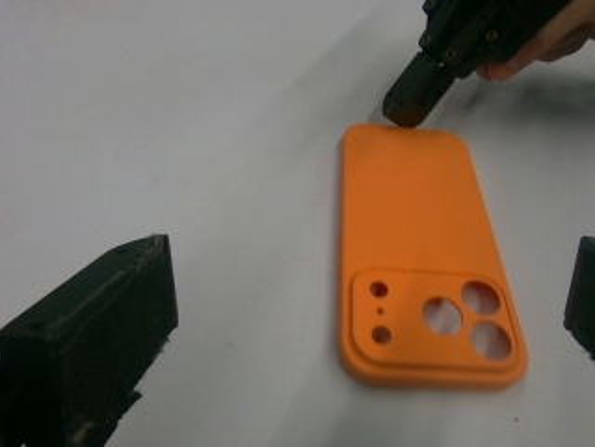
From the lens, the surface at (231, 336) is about 0.17m away.
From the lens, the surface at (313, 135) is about 0.25m away.
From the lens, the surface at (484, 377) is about 0.14m away.
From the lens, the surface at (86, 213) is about 0.21m away.
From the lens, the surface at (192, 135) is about 0.25m away.
